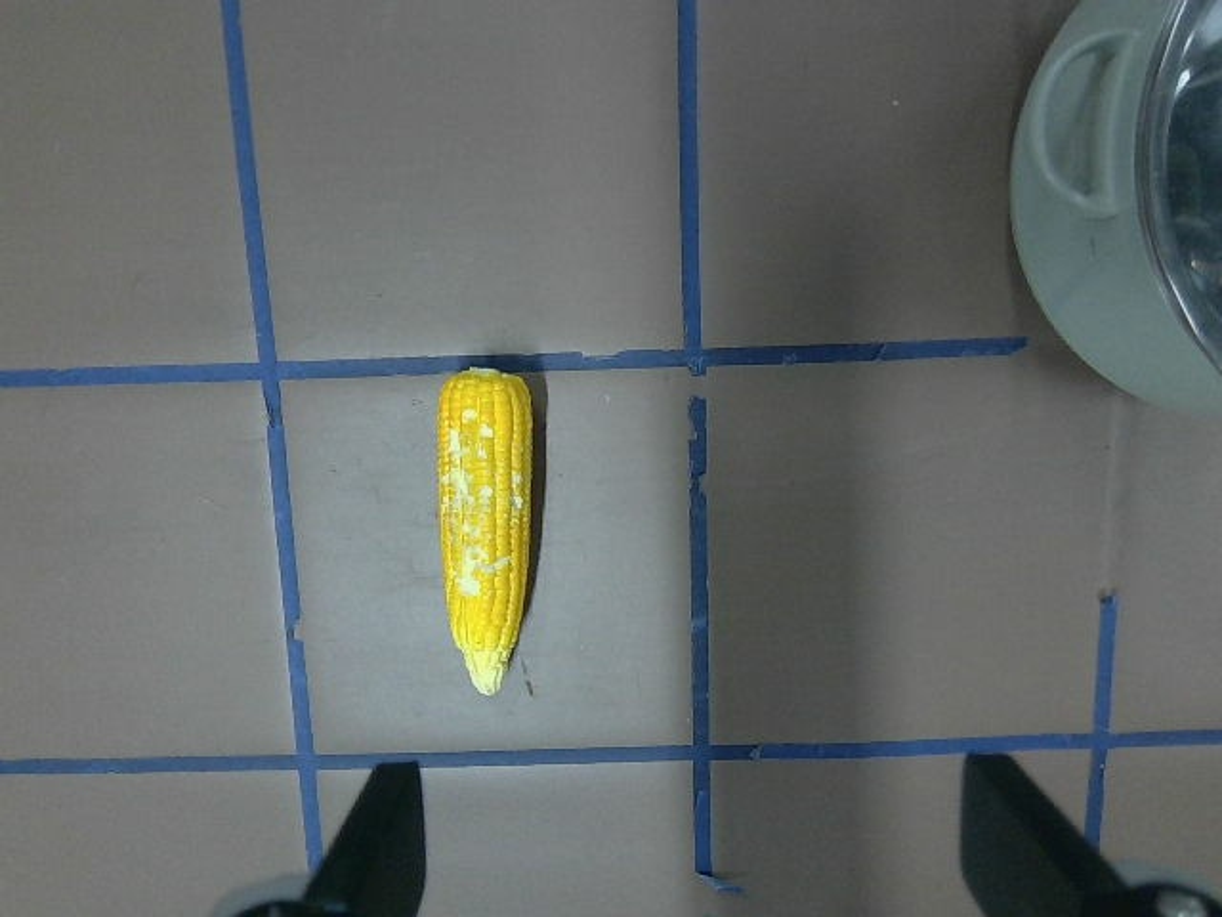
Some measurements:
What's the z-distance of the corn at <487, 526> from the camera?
461 mm

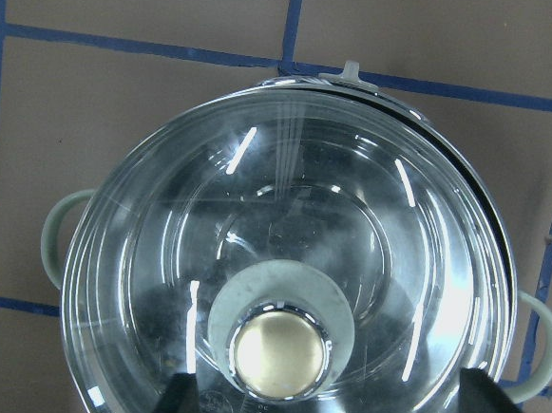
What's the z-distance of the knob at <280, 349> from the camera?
183 mm

